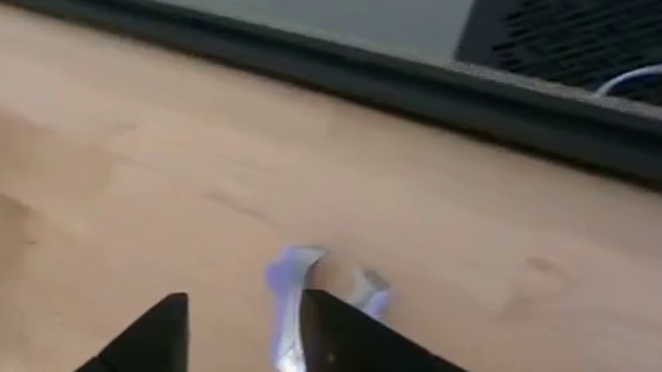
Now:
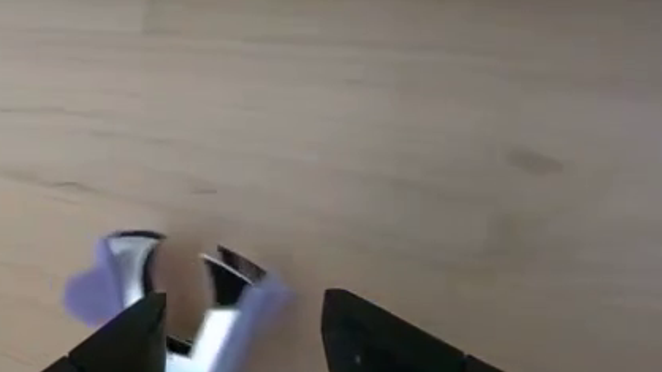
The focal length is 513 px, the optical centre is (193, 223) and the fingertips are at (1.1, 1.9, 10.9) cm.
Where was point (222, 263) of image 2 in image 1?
[362, 277]
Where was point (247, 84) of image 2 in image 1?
[386, 183]
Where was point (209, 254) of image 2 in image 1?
[356, 270]
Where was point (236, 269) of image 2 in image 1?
[369, 282]
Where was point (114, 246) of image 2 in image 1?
[297, 252]
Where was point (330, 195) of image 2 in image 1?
[425, 253]
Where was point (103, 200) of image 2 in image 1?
[277, 227]
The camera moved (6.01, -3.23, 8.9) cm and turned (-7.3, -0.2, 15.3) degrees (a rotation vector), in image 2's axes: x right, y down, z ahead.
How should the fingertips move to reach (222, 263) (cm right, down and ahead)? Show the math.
In image 1: (362, 277)
Lens distortion: small
With the camera's turn undone = (362, 277) rotated by (7.3, 0.2, -15.3) degrees = (364, 165)
Parallax in x = 364 - 222 = 142 px
Pixels from centre = 364 - 193 = 171 px
Depth = (focal length × move right - pixels from centre × move ahead) / parallax = (513 × 6.01 - 171 × 8.9) / 142 = (3083.13 - 1521.9) / 142 = 1561.23 / 142 = 11.0 cm
Right of the camera = (x - centre x) × depth / focal length = (222 - 193) × 11.0 / 513 = 0.6 cm
Down from the camera = (y - centre y) × depth / focal length = (263 - 223) × 11.0 / 513 = 0.9 cm
Offset = (right, down, depth) - fingertips = (0.6, 0.9, 11.0) - (1.1, 1.9, 10.9) = (-0.5, -1.0, 0.1) cm
Between the fingers? yes
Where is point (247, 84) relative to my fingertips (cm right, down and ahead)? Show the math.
In image 1: (386, 183)
Lens distortion: small
With the camera's turn undone = (386, 183) rotated by (7.3, 0.2, -15.3) degrees = (366, 65)
Parallax in x = 366 - 247 = 119 px
Pixels from centre = 366 - 193 = 173 px
Depth = (focal length × move right - pixels from centre × move ahead) / parallax = (513 × 6.01 - 173 × 8.9) / 119 = (3083.13 - 1539.7) / 119 = 1543.43 / 119 = 13.0 cm
Right of the camera = (x - centre x) × depth / focal length = (247 - 193) × 13.0 / 513 = 1.4 cm
Down from the camera = (y - centre y) × depth / focal length = (84 - 223) × 13.0 / 513 = -3.5 cm
Offset = (right, down, depth) - fingertips = (1.4, -3.5, 13.0) - (1.1, 1.9, 10.9) = (0.3, -5.4, 2.1) cm
Between the fingers? no
